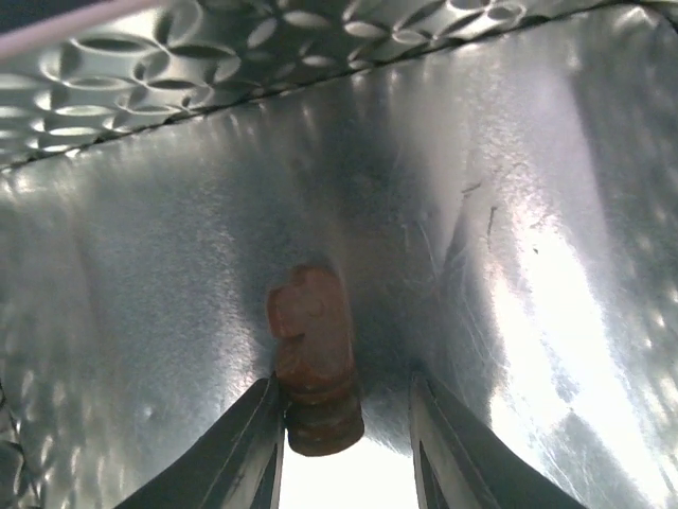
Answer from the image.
- I need the actual distance from the spot at pixel (405,262) to the spot at pixel (481,363), not the on-screen one. Measure in millimetres.
- 30 mm.
- Give me the depth of the spot at pixel (630,93). Measure in millimetres.
- 89 mm.
- how far is the spot at pixel (394,369) from the spot at pixel (630,93) in real life
Measure in millimetres.
- 80 mm.
